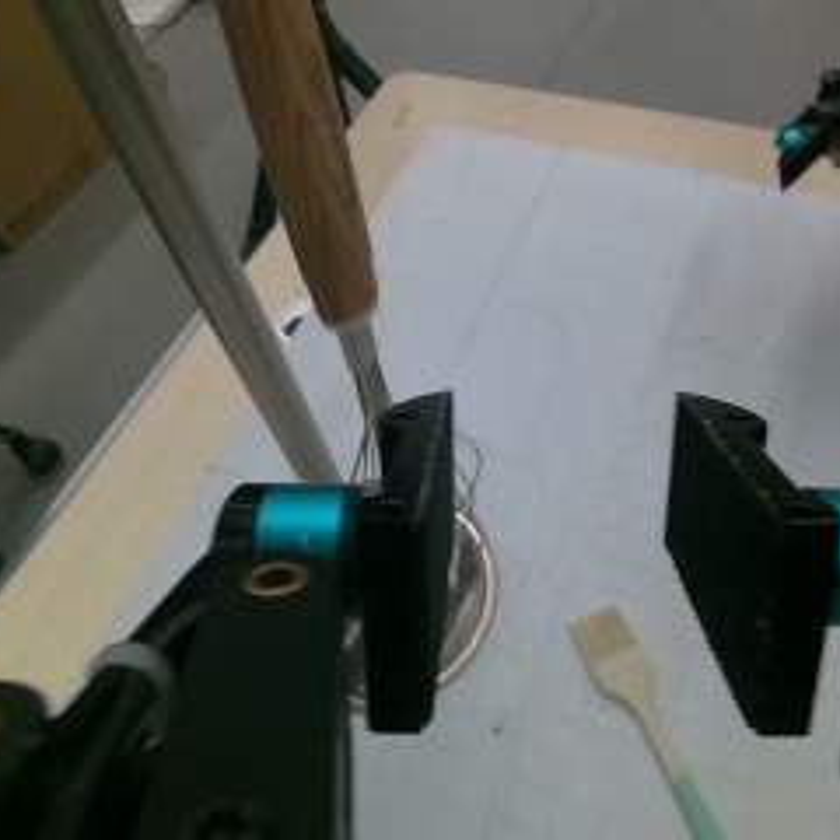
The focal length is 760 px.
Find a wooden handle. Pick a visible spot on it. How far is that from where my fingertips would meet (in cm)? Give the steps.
Where the fingertips would meet: at (555, 469), depth ≈ 11.4 cm
Wooden handle: at (306, 176), depth ≈ 16.2 cm
Forward = object depth - fingertip depth = 16.2 - 11.4 = 4.8 cm
Right of the fingertips ≈ -4.9 cm
Down from the fingertips ≈ -5.9 cm
Distance = sqrt(forward^2 + right^2 + down^2) = sqrt(4.8^2 + (-4.9)^2 + (-5.9)^2) = 9.0 cm
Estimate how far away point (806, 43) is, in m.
1.821
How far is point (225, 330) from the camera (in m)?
0.256
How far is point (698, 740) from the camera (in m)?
0.404
